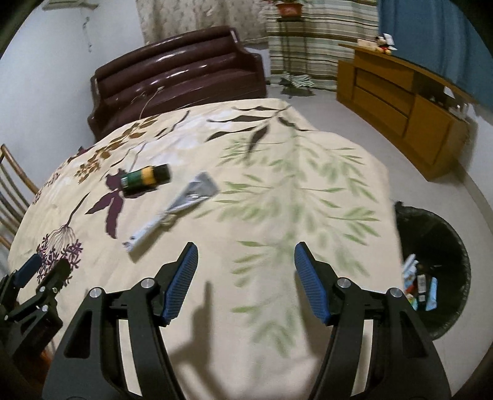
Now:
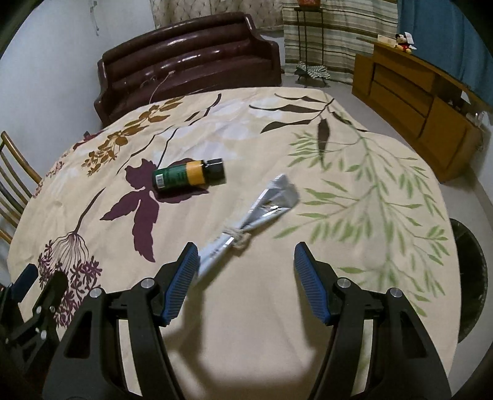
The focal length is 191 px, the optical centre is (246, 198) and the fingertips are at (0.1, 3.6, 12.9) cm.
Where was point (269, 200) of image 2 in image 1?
[190, 190]
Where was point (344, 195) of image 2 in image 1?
[258, 184]
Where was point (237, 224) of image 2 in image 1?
[166, 208]
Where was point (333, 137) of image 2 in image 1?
[265, 139]
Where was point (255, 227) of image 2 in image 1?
[179, 210]
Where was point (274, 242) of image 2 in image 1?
[192, 221]
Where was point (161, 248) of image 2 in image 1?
[121, 229]
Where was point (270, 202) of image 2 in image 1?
[191, 192]
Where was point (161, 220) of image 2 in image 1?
[124, 210]
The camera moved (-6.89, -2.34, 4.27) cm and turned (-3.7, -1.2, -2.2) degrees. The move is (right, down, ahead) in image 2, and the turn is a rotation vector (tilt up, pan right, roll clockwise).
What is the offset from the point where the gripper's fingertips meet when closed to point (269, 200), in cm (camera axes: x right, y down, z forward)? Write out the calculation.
Same point in image 1: (190, 190)
Lens distortion: small
Corrected for the turn = (190, 190) rotated by (3.7, 1.2, 2.2) degrees = (195, 176)
Disparity in x = 195 - 269 = -74 px
Pixels from centre = 195 - 246 = -51 px
Depth = (focal length × move right - pixels from centre × move ahead) / disparity = (191 × (-6.89) - (-51) × 4.27) / (-74) = (-1315.99 - (-217.77)) / (-74) = -1098.22 / (-74) = 14.8 cm
Right of the camera = (x - centre x) × depth / focal length = (269 - 246) × 14.8 / 191 = 1.8 cm
Down from the camera = (y - centre y) × depth / focal length = (200 - 198) × 14.8 / 191 = 0.2 cm
Offset = (right, down, depth) - fingertips = (1.8, 0.2, 14.8) - (0.1, 3.6, 12.9) = (1.7, -3.4, 1.9) cm
Between the fingers? no
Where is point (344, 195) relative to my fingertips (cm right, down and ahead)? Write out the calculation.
Same point in image 1: (258, 184)
Lens distortion: too large to triangulate
Depth ≈ 15.2 cm
Right of the camera ≈ 8.6 cm
Down from the camera ≈ -0.3 cm
Offset = (right, down, depth) - fingertips = (8.6, -0.3, 15.2) - (0.1, 3.6, 12.9) = (8.5, -3.9, 2.3) cm
Between the fingers? no
